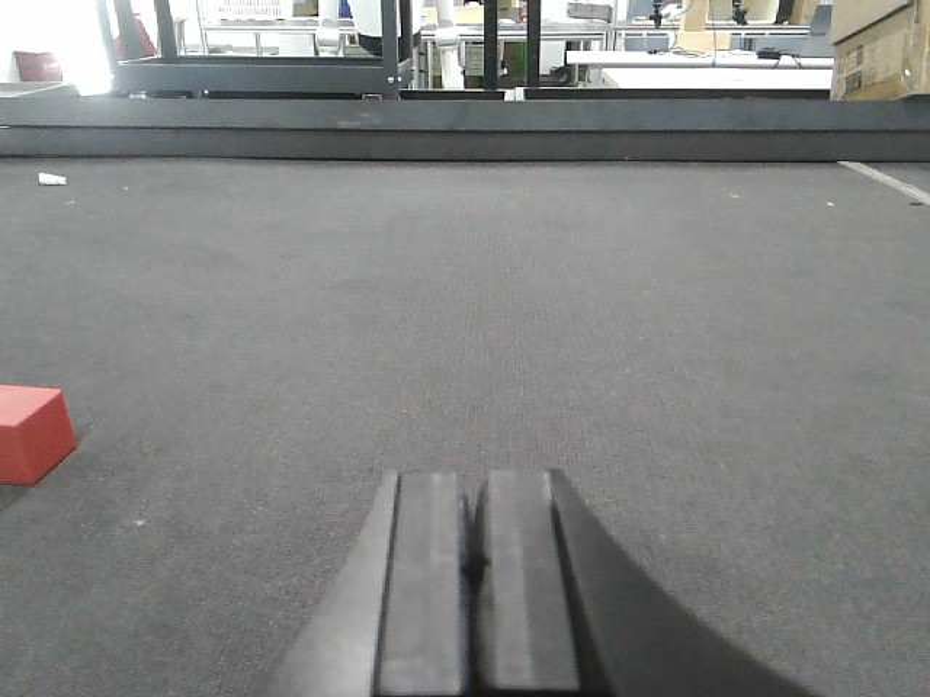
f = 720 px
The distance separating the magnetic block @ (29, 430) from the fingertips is 30.6 cm.
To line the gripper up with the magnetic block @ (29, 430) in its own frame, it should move 20.5 cm to the left and 10.0 cm down.
